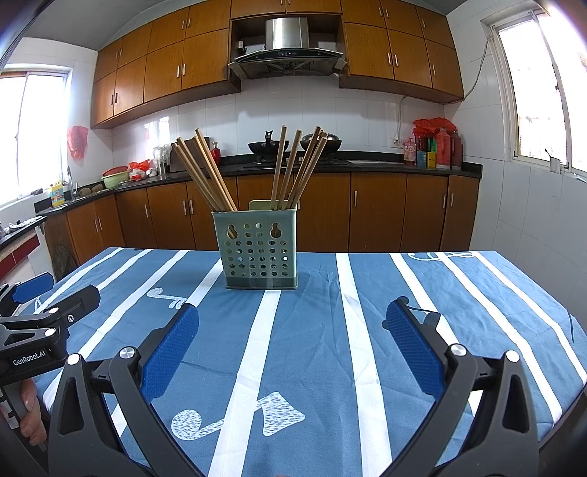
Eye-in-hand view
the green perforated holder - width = 5.1 inches
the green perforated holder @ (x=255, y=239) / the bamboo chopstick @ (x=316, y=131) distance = 7.4 inches
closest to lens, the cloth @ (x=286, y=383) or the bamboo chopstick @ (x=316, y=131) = The cloth
